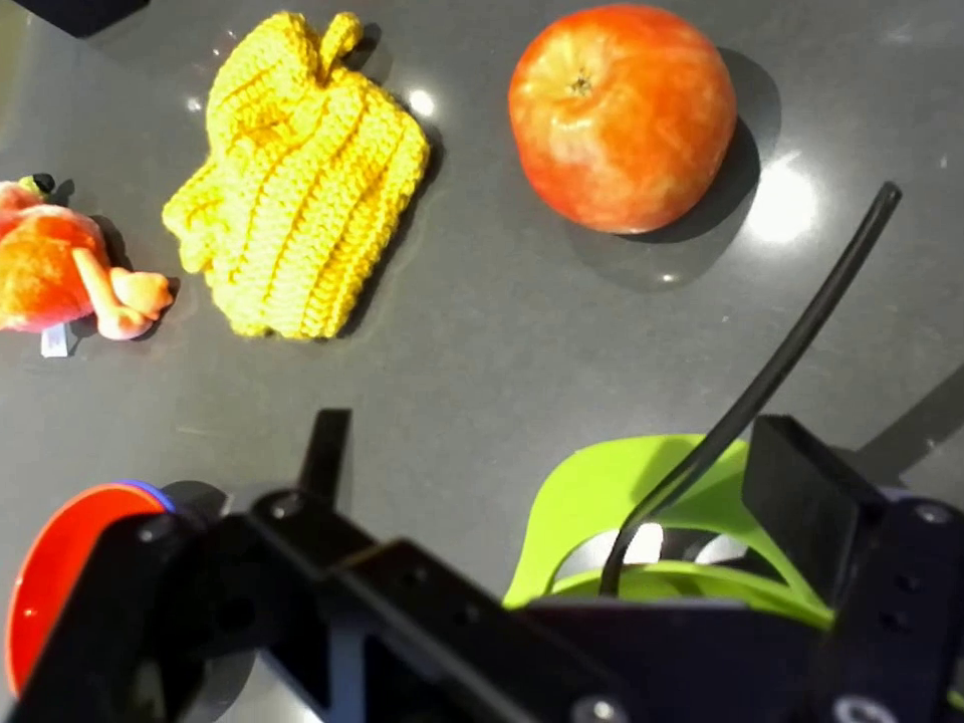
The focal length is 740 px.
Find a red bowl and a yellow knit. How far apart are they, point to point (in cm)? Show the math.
Red bowl: at (61, 562), depth ≈ 45.1 cm
Yellow knit: at (306, 201), depth ≈ 40.1 cm
Difference across the image ≈ 26.3 cm
Depth difference = 45.1 - 40.1 = 5.0 cm
Distance = √(difference across the image² + depth difference²) = √(26.3² + 5.0²) = 26.8 cm
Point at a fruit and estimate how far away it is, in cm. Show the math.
Location: (623, 121)
Opposite edges: (516, 146), (734, 91)
Apparent span = √((734 - 516)² + (146 - 91)²) = 225 px
True span ≈ 8.6 cm
Depth = focal length · true span / apparent span = 740 · 8.6 / 225 = 28.3 cm
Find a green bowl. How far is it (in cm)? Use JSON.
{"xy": [577, 496], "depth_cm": 24.4}
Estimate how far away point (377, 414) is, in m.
0.401
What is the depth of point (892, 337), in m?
0.278
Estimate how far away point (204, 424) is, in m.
0.471
